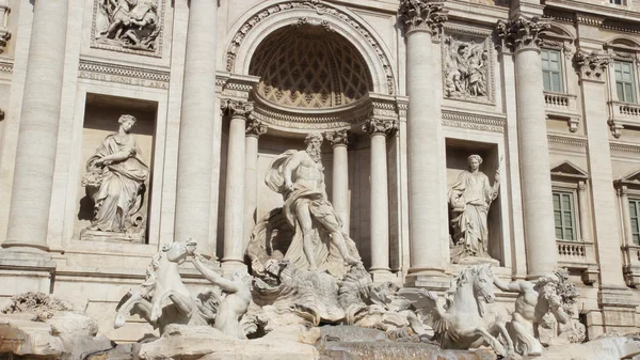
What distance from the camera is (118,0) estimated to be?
1823cm

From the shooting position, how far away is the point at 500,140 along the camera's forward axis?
21.1 meters

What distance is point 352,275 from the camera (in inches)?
685

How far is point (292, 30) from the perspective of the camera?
66.4 feet

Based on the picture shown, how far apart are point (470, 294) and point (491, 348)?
3.85ft

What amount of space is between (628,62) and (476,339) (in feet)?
47.1

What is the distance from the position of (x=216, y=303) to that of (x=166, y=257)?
1.41 meters

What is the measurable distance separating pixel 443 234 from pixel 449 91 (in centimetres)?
424

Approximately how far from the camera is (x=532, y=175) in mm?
20453

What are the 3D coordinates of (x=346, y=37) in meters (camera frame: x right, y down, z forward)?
(0.73, -3.96, 20.38)

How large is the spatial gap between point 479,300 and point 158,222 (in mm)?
7551

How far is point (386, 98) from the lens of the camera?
65.7 ft

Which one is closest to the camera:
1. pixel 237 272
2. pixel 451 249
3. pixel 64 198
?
pixel 237 272

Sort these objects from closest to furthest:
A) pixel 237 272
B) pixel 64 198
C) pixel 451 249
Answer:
1. pixel 237 272
2. pixel 64 198
3. pixel 451 249

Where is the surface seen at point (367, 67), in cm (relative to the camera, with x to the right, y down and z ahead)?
(133, -314, 2048)

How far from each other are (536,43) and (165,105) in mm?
11050

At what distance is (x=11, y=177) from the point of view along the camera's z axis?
1633 cm

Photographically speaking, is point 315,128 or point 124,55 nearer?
point 124,55

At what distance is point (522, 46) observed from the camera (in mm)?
21531

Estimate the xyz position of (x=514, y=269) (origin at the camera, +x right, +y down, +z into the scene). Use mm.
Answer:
(5346, 2461, 20062)

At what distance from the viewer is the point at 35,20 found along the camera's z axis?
666 inches

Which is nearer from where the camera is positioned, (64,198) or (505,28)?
(64,198)

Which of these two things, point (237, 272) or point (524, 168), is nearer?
point (237, 272)
